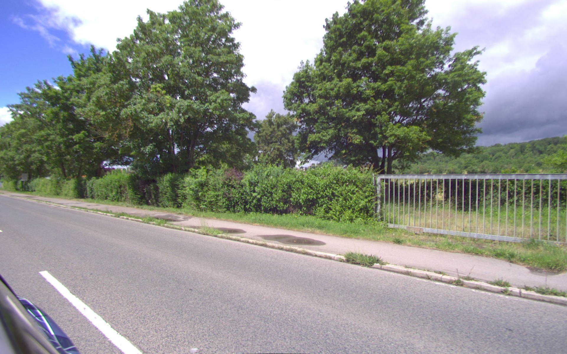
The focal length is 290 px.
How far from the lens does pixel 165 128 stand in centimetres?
1838

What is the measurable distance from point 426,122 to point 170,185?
16.5 meters

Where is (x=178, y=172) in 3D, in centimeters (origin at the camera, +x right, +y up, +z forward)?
(-679, 26, 1995)

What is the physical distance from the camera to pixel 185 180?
16981mm

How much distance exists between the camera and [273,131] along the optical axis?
126 feet

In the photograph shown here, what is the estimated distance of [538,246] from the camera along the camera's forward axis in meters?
6.81

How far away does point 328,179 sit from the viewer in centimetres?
1057

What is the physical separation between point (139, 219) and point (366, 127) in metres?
14.3

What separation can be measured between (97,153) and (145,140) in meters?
12.4

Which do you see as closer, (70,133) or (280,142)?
(70,133)

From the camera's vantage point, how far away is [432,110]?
1637cm

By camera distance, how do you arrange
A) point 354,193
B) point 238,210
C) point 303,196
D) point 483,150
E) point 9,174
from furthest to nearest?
1. point 9,174
2. point 483,150
3. point 238,210
4. point 303,196
5. point 354,193

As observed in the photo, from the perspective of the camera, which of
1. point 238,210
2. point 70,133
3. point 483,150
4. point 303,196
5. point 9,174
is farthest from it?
point 9,174

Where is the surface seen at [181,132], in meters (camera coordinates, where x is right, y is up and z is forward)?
(-6.35, 2.78, 19.14)

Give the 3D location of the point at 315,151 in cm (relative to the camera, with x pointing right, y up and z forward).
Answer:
(291, 187, 2345)

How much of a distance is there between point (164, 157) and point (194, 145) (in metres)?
2.45

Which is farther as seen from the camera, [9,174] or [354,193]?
[9,174]

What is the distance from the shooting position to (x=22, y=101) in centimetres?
3363

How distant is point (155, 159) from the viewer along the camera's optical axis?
19.4 metres

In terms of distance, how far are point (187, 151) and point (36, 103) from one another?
26.0 m

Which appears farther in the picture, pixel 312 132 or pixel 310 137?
pixel 312 132

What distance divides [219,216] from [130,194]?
36.9 feet

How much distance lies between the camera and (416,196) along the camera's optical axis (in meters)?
8.89
